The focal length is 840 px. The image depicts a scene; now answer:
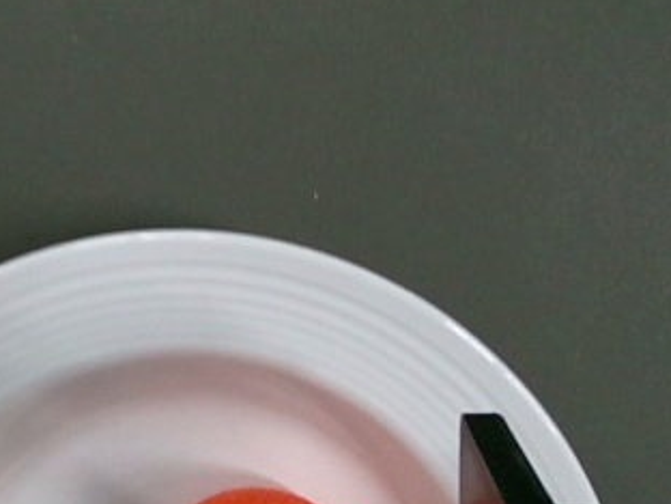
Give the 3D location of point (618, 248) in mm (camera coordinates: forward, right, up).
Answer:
(244, 80, 2)

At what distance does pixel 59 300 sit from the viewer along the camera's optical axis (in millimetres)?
201

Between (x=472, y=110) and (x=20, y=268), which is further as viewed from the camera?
(x=472, y=110)

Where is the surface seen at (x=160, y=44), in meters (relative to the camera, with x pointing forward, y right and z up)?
(0.227, -0.049, 0.058)

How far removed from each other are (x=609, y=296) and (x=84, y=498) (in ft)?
0.51

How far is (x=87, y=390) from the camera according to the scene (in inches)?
8.50

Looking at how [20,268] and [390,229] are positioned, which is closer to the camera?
[20,268]

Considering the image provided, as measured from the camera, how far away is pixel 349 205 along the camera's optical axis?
236 millimetres

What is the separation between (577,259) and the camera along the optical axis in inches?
9.57

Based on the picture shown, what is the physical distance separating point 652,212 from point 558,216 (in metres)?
0.03

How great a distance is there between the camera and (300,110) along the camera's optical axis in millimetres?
232

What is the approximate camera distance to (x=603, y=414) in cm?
24.8

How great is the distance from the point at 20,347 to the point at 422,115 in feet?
0.41

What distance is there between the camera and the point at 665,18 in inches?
9.38

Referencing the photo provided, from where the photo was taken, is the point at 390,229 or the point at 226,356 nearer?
the point at 226,356

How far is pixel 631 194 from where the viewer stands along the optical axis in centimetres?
24.3

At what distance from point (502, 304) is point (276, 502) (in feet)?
0.27
